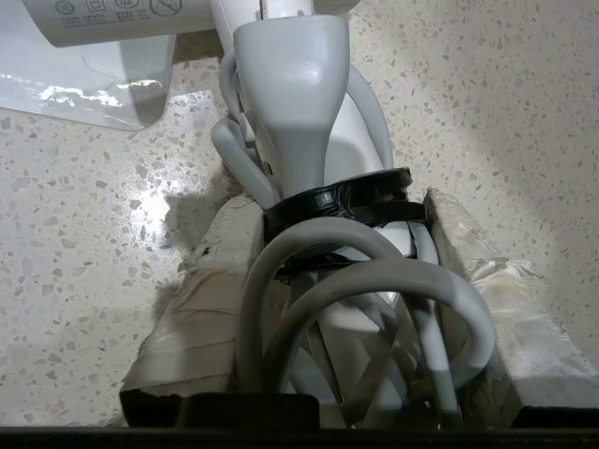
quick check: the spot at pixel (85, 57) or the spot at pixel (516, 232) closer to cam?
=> the spot at pixel (85, 57)
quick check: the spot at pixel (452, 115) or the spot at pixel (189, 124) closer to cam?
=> the spot at pixel (189, 124)
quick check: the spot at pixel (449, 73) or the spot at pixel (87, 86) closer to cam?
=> the spot at pixel (87, 86)
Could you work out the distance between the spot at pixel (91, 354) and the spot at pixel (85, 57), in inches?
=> 5.0 inches
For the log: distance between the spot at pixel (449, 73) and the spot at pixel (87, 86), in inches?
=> 7.0 inches
